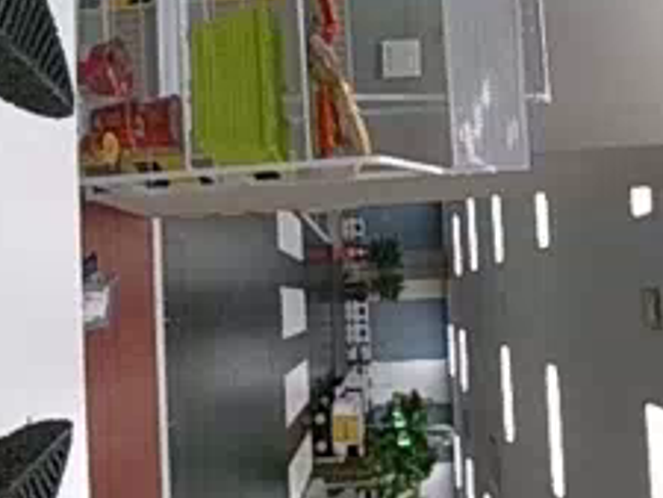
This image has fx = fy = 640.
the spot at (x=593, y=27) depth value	2074 mm
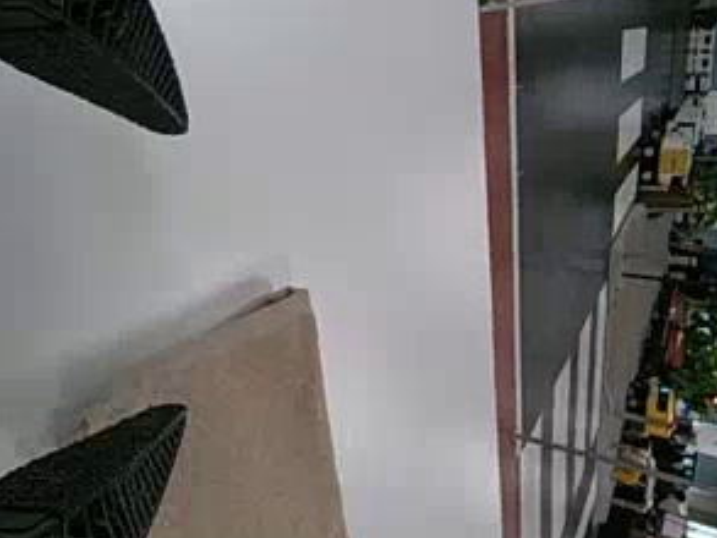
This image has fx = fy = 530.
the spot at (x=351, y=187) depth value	443 mm
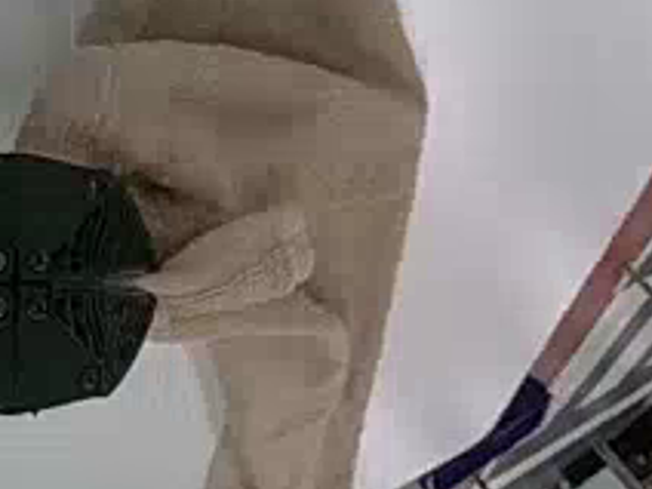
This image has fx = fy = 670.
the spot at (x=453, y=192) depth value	451 mm
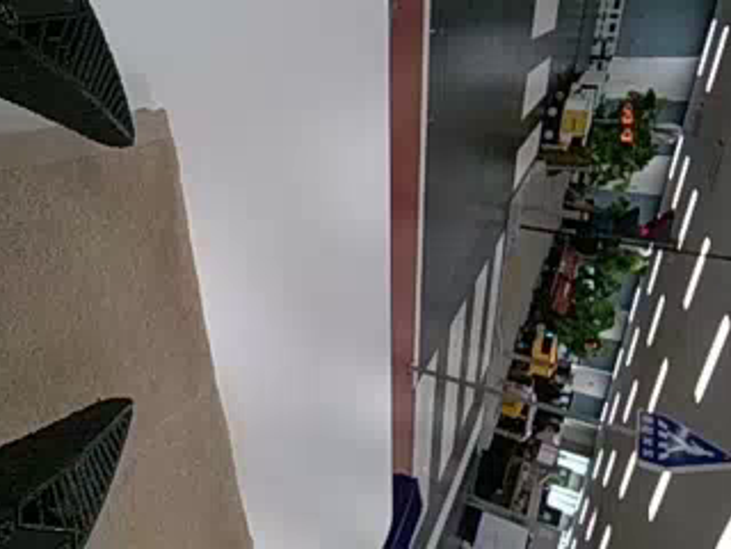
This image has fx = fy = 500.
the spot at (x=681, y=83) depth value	12379 mm
